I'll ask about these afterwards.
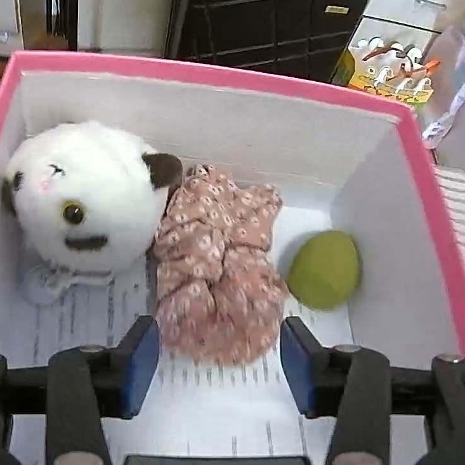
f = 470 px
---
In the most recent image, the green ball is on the right.
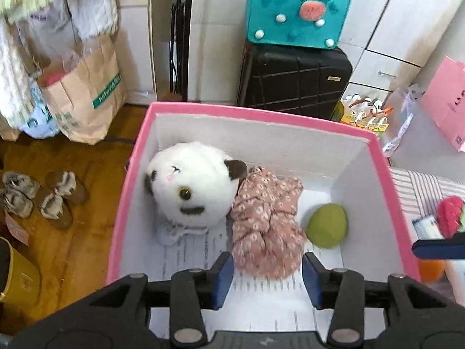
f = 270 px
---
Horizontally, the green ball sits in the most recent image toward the right.
